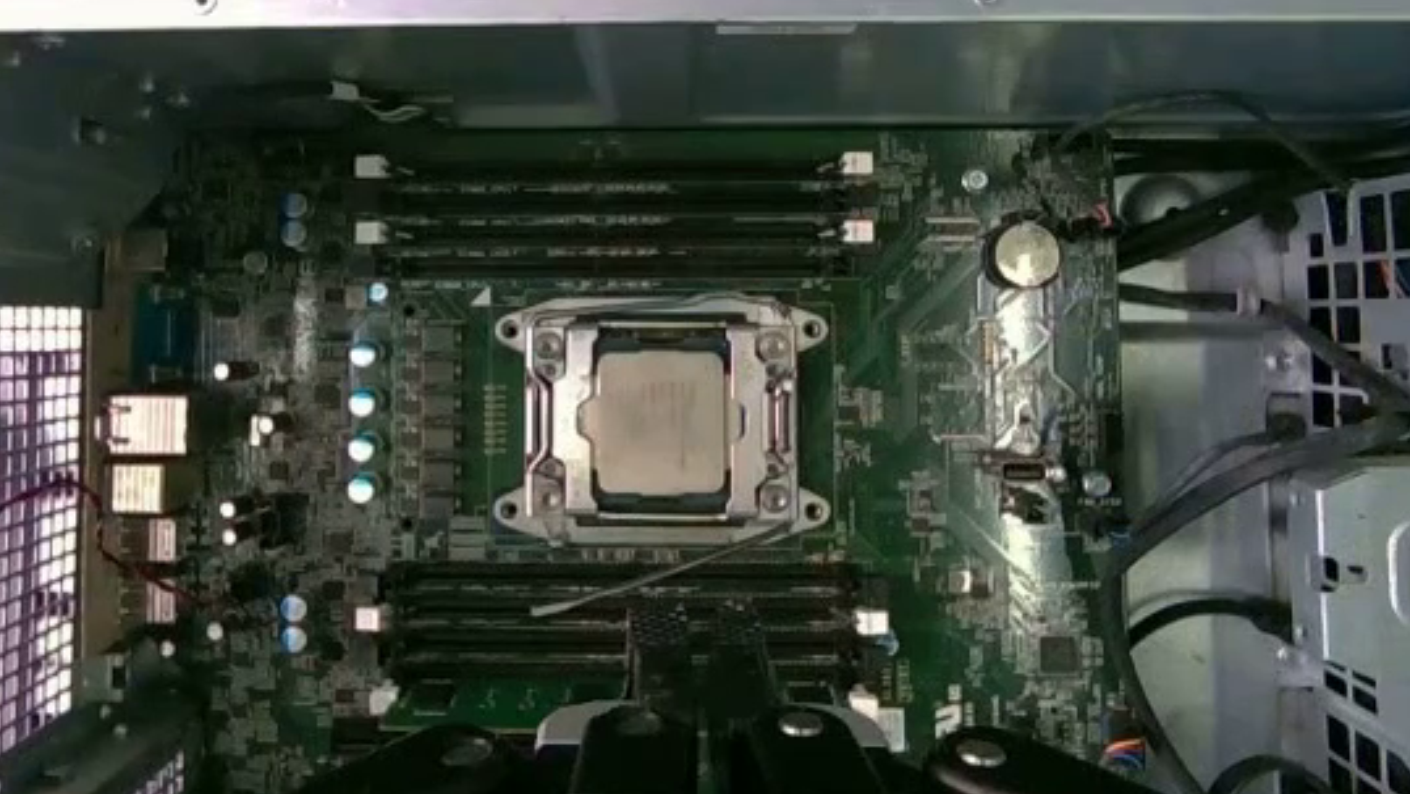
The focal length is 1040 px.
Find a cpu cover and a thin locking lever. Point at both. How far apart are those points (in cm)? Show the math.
Cpu cover: pixel (543, 425), depth ≈ 32.0 cm
Thin locking lever: pixel (617, 590), depth ≈ 31.7 cm
Difference across the image ≈ 5.5 cm
Depth difference = 32.0 − 31.7 = 0.3 cm
Total distance = √(difference across the image² + depth difference²) = √(5.5² + 0.3²) = 5.5 cm
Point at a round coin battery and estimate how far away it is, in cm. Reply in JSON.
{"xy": [1015, 252], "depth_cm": 32.0}
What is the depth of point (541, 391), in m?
0.32
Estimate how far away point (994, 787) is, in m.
0.10
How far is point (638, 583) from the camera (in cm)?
31.6
